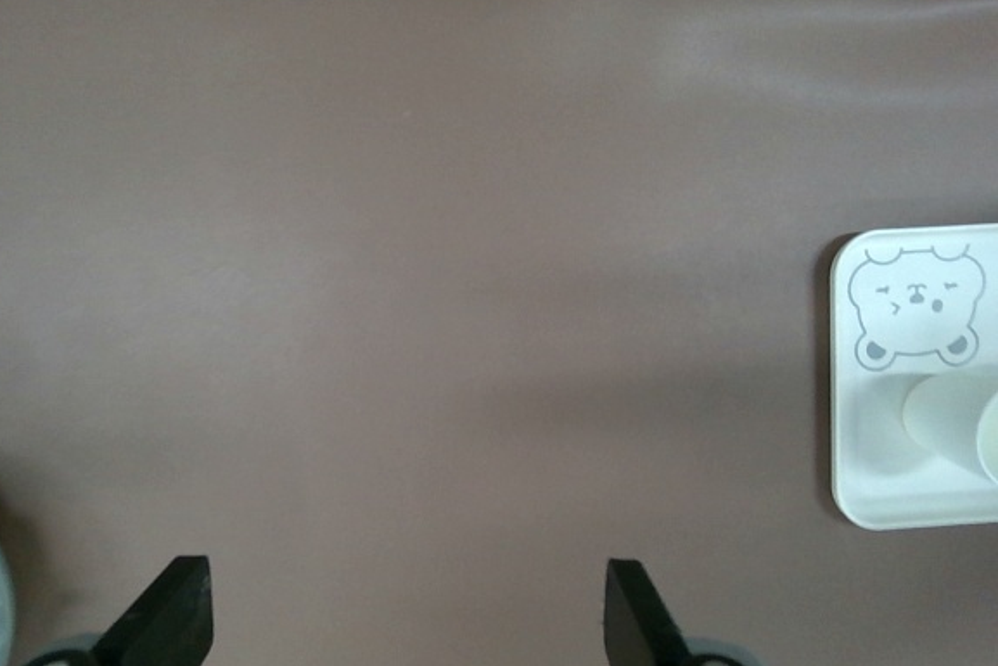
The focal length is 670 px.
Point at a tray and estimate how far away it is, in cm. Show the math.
Pixel: (860, 490)
Edge pixels: (914, 229), (914, 526)
Span in pixels = 526 − 229 = 297 px
Actual span ≈ 22.3 cm
Distance from the camera = focal length × actual span ÷ span in pixels = 670 × 22.3 ÷ 297 = 50.3 cm
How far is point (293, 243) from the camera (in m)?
0.48
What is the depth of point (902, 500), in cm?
50.2
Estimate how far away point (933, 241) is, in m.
0.49
